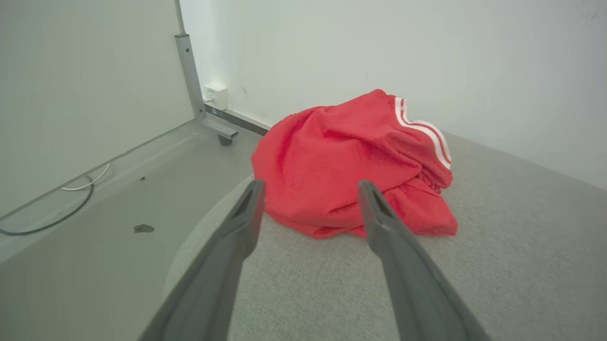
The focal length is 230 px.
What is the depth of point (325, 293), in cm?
20.8
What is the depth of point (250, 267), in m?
0.23
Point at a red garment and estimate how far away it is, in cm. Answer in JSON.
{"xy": [351, 161], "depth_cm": 23.4}
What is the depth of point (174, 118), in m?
0.80
